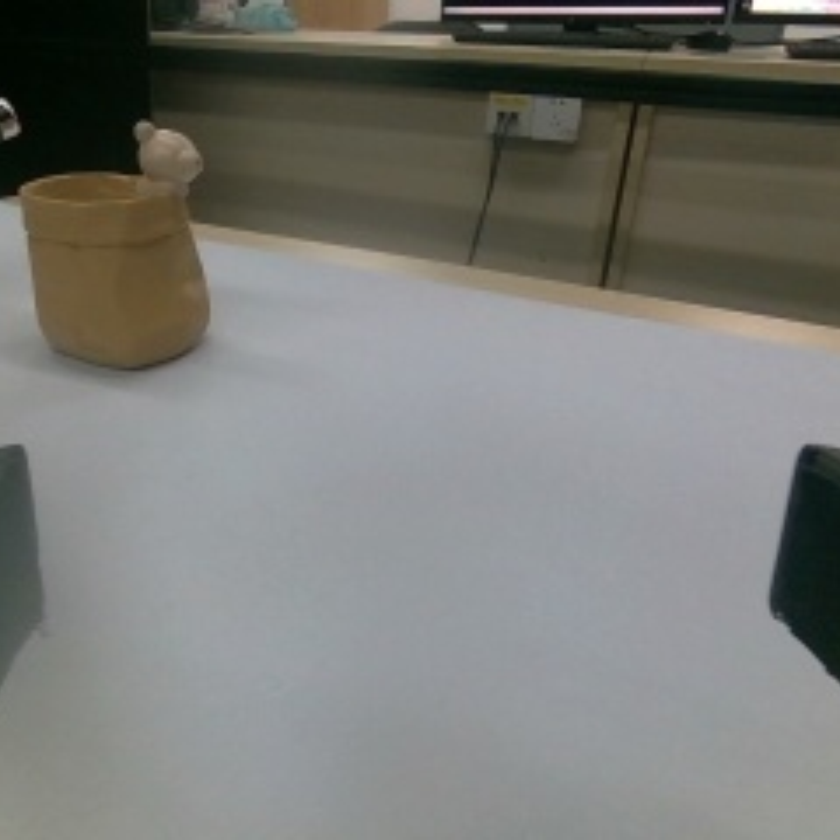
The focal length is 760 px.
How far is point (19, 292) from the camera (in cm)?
45.2
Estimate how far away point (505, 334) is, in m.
0.40
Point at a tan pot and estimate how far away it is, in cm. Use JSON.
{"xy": [110, 246], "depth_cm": 33.5}
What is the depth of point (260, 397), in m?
0.34
